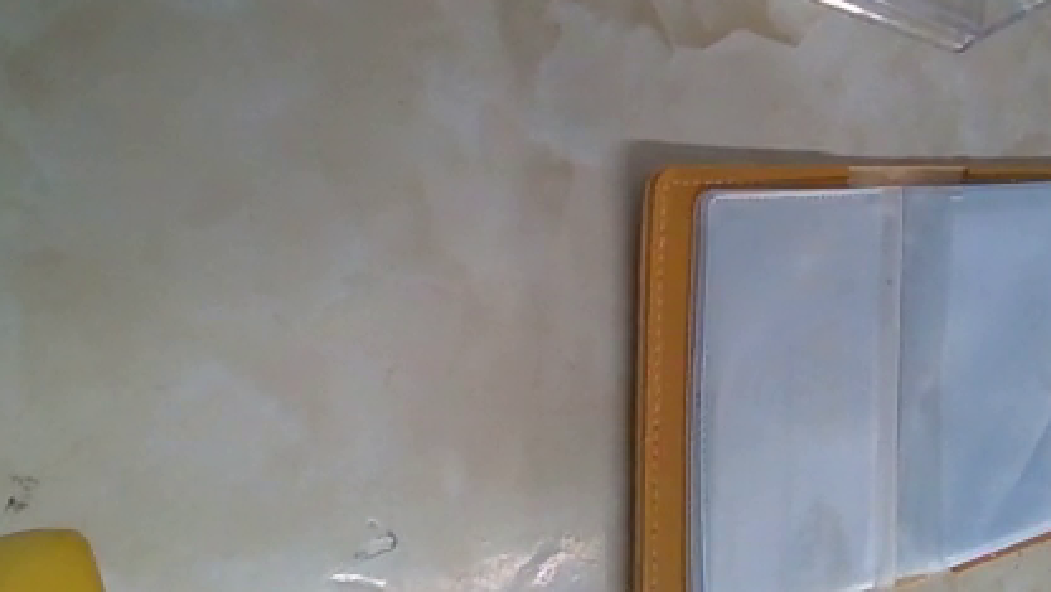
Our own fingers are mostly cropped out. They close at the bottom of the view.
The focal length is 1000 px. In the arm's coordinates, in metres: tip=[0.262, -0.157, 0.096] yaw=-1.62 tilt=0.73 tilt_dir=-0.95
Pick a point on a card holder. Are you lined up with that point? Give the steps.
Card holder: pixel (870, 409)
Going straight down, the gripper lands at: (300, 424)
Offset right in the picture ≈ 0.127 m
Offset up in the picture ≈ -0.010 m
Picture right, in the arm's axes = (cos(yaw), sin(yaw)) = (cos(-1.62), sin(-1.62)) = (-0.049, -0.999)
Picture up, in the arm's axes = (-sin(yaw), cos(yaw)) = (0.999, -0.049)
Move = offset right × picture right + offset up × picture up = 0.127 × (-0.049, -0.999) + (-0.010) × (0.999, -0.049) = (-0.016, -0.126) m
Goal = tip + move = (0.262, -0.157) + (-0.016, -0.126) = (0.246, -0.283) m
Distance to move = √((-0.016)² + (-0.126)²) = 0.127 m
Lined up (within 0.02 m)? 0.127 ≥ 0.02, so no
